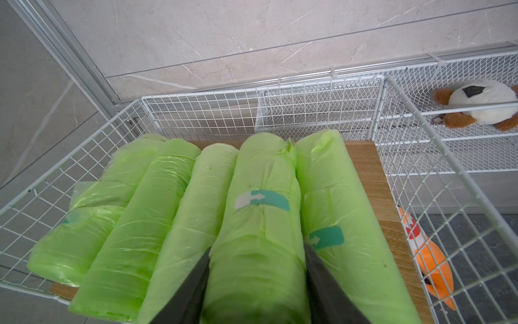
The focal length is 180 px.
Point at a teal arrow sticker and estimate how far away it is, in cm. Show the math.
Location: (256, 197)
Opposite edges: (236, 199), (287, 200)
Apparent size = √((287 − 236)² + (200 − 199)²) = 51 px
Physical size ≈ 2.8 cm
Distance from the camera = focal length × physical size ÷ apparent size = 180 × 2.8 ÷ 51 = 9.9 cm
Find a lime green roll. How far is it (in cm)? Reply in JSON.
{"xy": [342, 232], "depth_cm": 9.8}
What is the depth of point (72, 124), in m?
0.349
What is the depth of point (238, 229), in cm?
8.2
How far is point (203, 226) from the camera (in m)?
0.118
